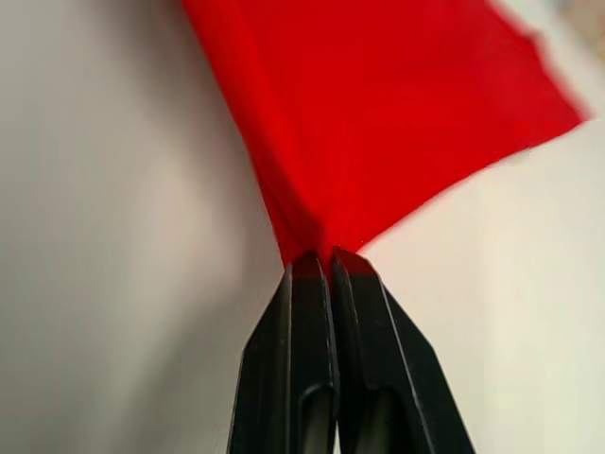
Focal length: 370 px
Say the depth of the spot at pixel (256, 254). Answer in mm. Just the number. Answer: 104
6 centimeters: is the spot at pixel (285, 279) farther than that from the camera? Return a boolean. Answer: True
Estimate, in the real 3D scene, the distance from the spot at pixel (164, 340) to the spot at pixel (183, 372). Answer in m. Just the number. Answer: 0.009
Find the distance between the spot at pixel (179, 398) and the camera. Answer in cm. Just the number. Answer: 8.4
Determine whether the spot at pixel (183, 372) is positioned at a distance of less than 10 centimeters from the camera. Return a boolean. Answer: True
